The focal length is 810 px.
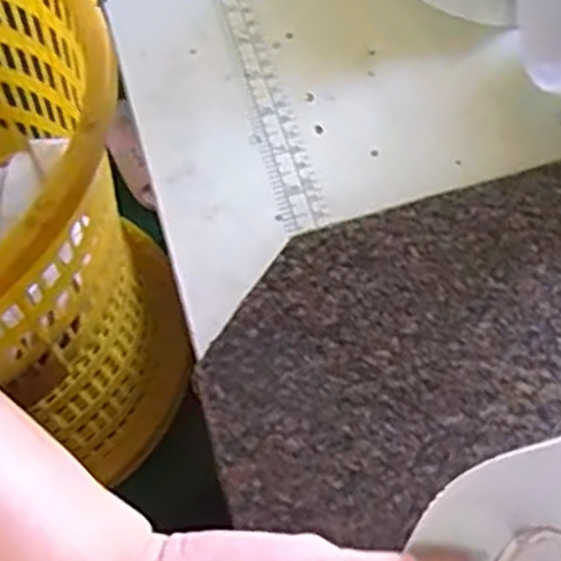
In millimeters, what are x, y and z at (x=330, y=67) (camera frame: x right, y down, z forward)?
(27, -114, 427)

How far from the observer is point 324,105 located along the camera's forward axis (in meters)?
0.41

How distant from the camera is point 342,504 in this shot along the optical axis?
1.016ft

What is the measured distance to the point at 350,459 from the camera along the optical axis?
1.039 ft

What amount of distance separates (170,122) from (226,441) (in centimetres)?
17.7

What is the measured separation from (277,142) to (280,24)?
81 millimetres

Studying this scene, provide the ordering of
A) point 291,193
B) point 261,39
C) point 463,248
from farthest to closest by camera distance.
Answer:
point 261,39
point 291,193
point 463,248

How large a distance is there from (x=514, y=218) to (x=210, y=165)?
0.496 ft

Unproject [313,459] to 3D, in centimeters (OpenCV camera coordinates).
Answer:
(1.3, 6.9, 31.8)

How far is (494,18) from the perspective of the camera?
420mm

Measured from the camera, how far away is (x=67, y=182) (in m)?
0.56

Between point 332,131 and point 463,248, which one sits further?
point 332,131

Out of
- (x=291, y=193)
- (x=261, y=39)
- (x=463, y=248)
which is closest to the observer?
(x=463, y=248)

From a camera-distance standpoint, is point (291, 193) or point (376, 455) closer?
point (376, 455)

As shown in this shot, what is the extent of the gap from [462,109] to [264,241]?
4.80 inches

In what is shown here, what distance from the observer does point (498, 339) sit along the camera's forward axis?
0.33 metres

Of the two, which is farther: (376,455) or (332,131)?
(332,131)

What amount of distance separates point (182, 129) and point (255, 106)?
3.9cm

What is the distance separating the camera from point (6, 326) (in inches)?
25.09

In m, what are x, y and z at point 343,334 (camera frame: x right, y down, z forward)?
(0.026, 0.022, 0.339)

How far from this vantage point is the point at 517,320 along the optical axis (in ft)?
1.10

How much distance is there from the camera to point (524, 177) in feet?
1.20

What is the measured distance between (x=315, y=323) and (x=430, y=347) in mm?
49
